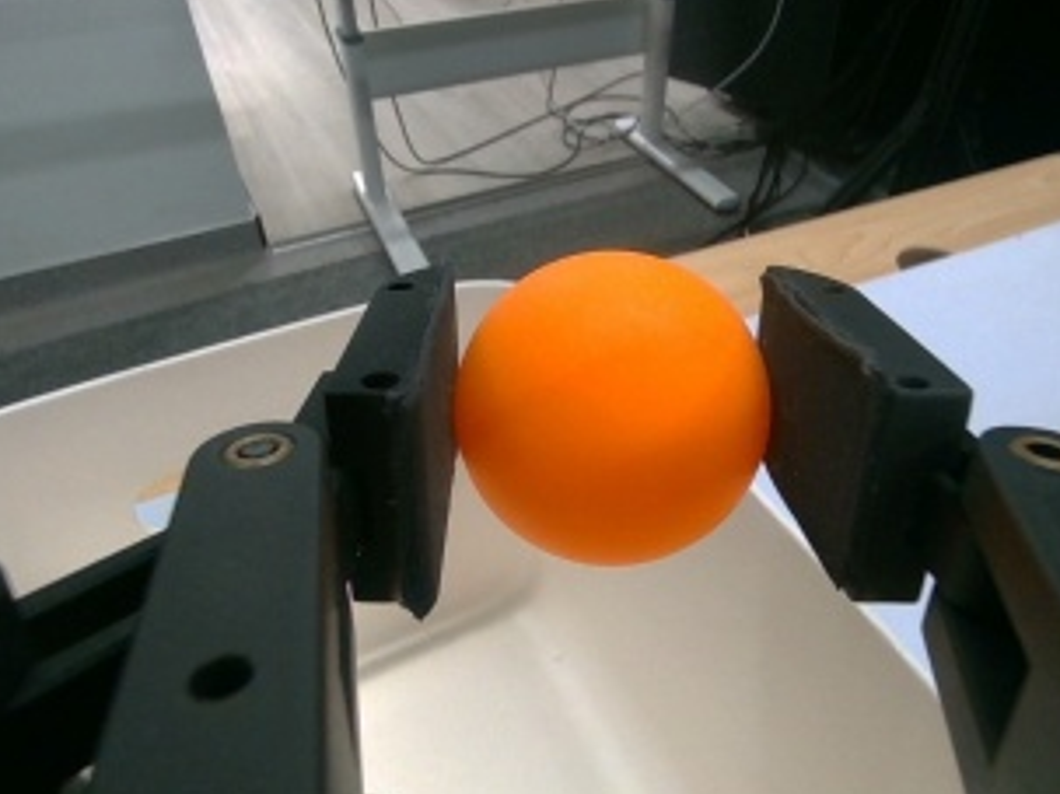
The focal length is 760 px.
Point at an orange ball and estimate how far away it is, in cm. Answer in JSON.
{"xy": [613, 403], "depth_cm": 9.9}
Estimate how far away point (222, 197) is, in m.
1.697
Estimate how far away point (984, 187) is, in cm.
62.5
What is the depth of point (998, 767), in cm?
6.8
